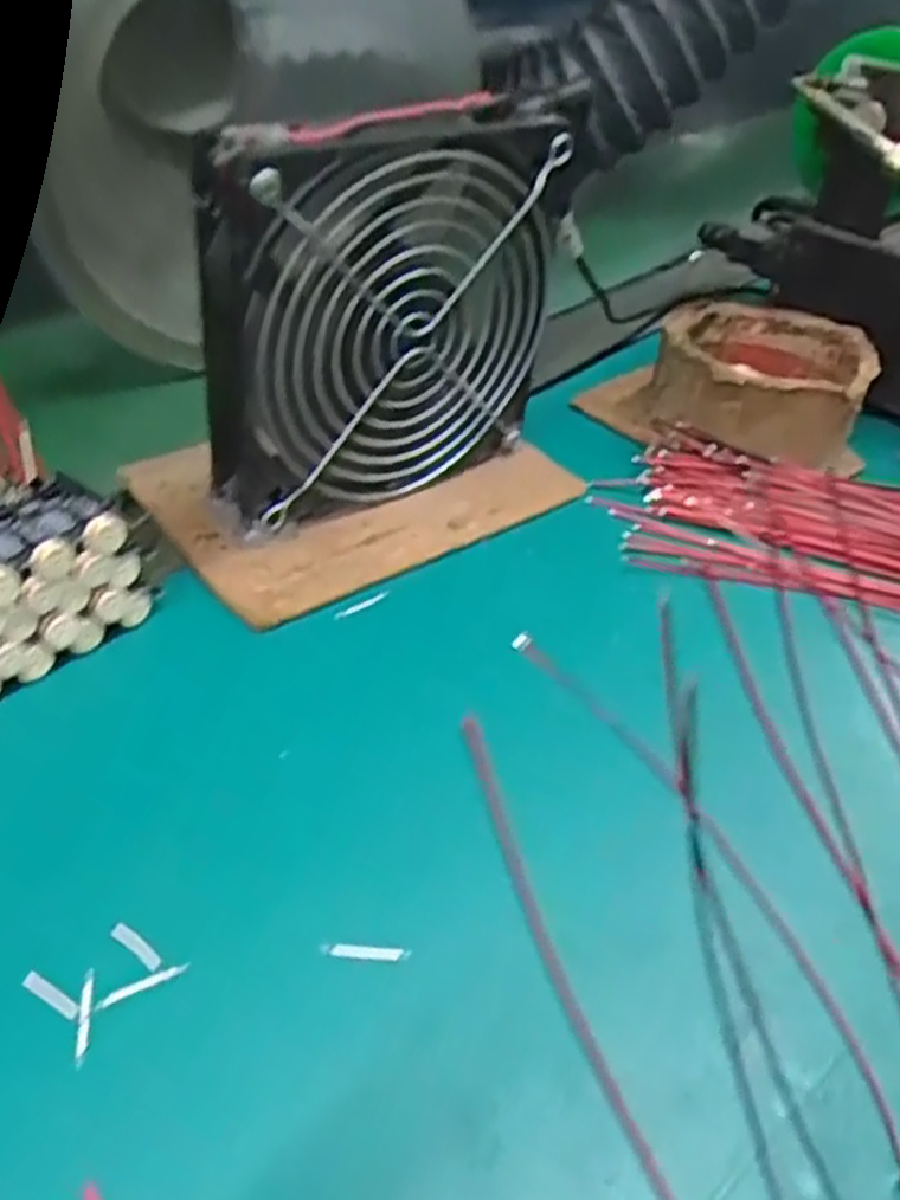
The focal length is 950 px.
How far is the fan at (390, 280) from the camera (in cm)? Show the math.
Endpoints: (390, 109), (390, 501)
Physical size ≈ 12.7 cm
Size in the image = 501 - 109 = 392 px
Depth = focal length * physical size / size in the image = 950 * 12.7 / 392 = 30.8 cm
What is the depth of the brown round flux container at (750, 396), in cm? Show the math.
Endpoints: (658, 346), (864, 400)
Physical size ≈ 8.9 cm
Size in the image = sqrt((864 - 658)^2 + (400 - 346)^2) = 213 px
Depth = focal length * physical size / size in the image = 950 * 8.9 / 213 = 39.7 cm
